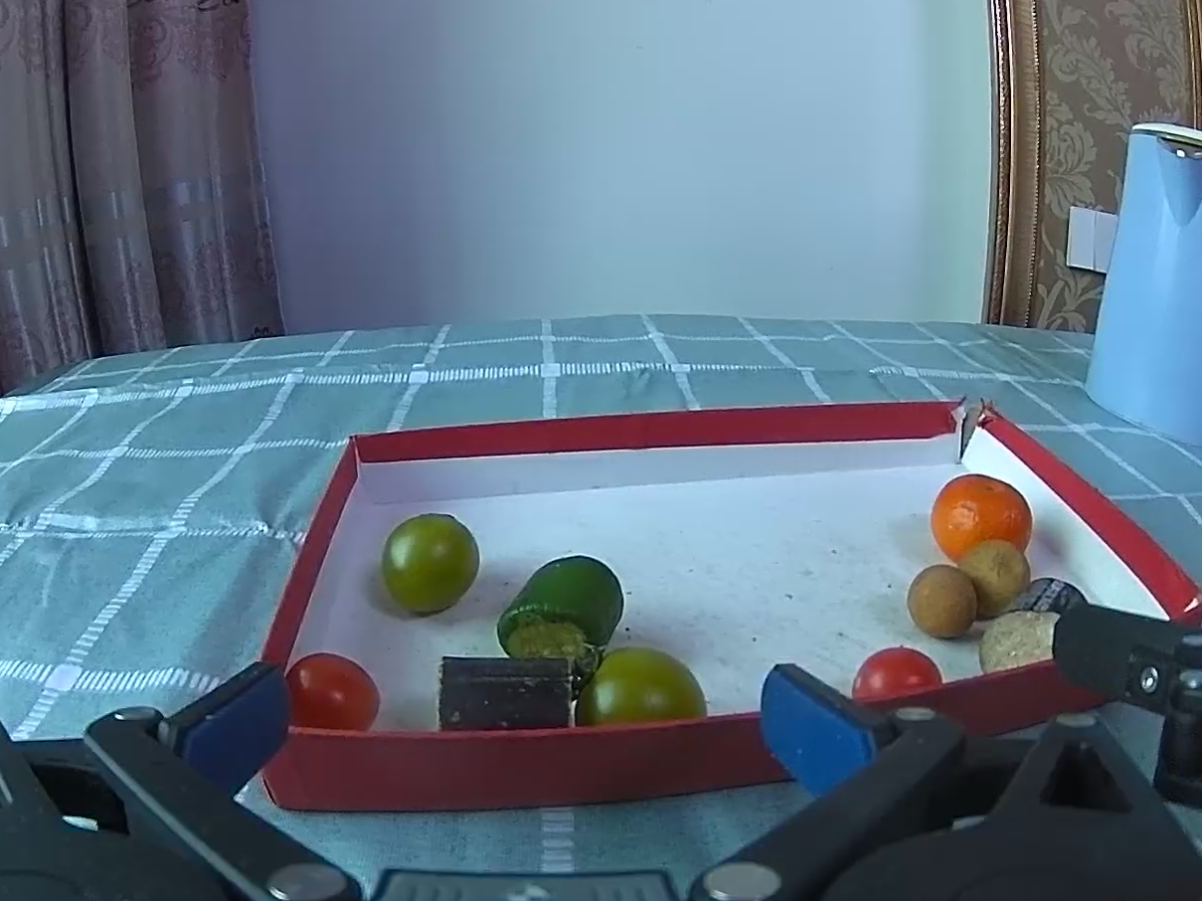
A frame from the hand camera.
Moving from the green fruit at (x=428, y=558) to the red tomato at (x=897, y=670), does the horizontal pixel coordinate increase?
Yes.
Which way, left or right in the image, would the red tomato at (x=897, y=670) be shoved if the green fruit at (x=428, y=558) were pushed straight into it?
Right.
